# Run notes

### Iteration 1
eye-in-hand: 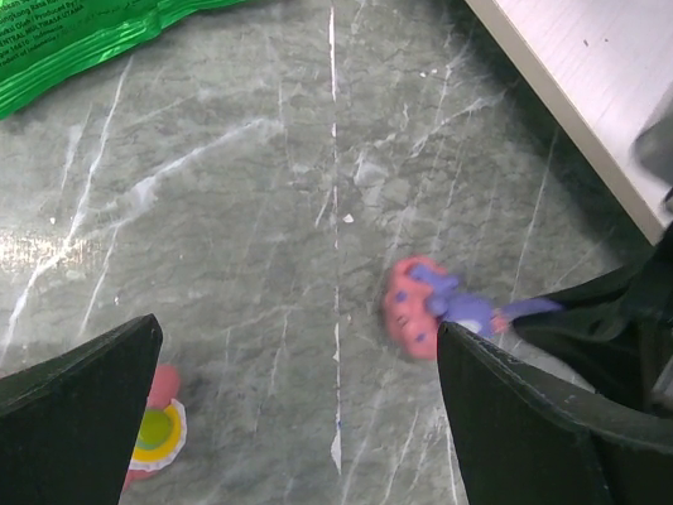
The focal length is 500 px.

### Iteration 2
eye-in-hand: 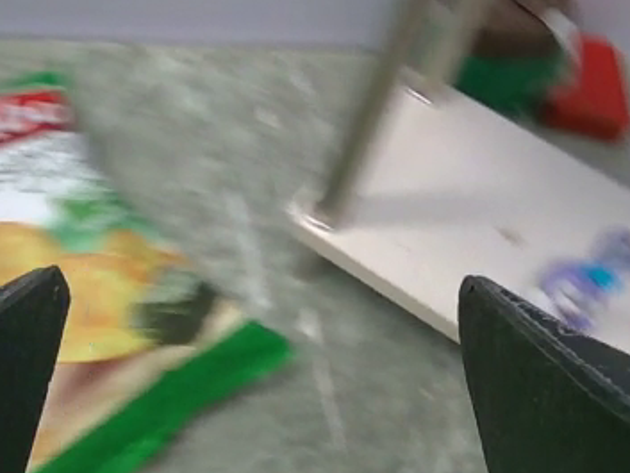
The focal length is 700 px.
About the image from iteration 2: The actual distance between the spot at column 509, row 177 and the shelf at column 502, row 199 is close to 2 cm.
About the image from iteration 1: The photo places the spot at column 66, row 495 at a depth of 9 cm.
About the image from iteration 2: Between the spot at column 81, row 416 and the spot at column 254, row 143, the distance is 28 cm.
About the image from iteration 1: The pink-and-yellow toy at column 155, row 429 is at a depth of 20 cm.
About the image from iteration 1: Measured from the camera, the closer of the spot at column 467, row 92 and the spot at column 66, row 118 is the spot at column 66, row 118.
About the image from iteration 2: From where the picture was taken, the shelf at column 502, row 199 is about 51 cm away.
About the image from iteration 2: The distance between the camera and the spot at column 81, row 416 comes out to 36 cm.
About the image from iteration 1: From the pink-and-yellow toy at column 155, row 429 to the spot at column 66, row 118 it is 16 cm.
